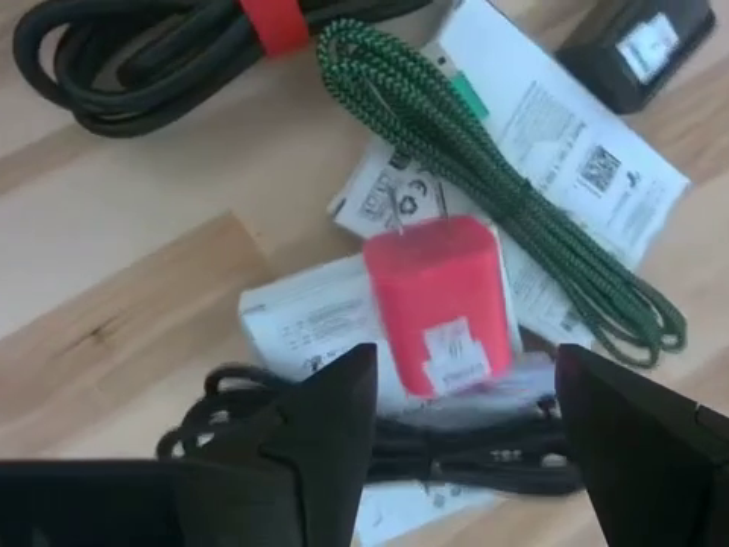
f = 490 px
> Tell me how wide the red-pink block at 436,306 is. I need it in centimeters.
Close to 3 cm.
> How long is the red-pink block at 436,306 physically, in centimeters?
around 5 cm
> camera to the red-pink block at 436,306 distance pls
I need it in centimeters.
Looks like 12 cm.
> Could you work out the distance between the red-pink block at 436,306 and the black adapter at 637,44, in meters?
0.11 m or so.
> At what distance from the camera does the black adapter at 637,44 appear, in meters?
Approximately 0.15 m.
